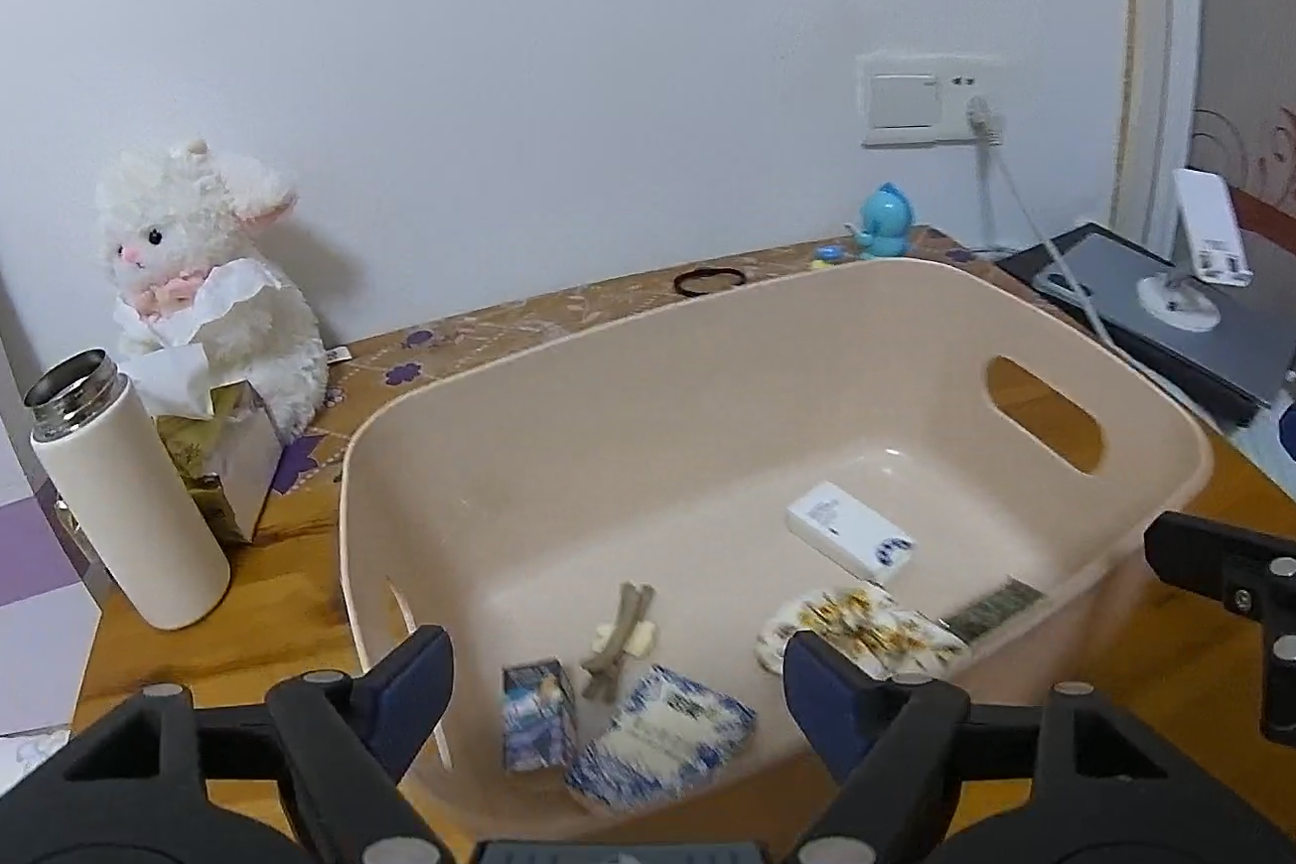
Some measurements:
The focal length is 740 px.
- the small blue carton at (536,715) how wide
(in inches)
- ~1.1 in.
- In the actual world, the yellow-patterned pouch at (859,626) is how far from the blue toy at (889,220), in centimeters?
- ~42.4 cm.
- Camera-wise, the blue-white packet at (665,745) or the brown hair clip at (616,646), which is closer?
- The blue-white packet.
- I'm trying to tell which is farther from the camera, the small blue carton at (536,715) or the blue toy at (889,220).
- The blue toy.
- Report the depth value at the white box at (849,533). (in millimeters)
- ~345 mm.
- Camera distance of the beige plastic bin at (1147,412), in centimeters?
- ~24.5 cm.
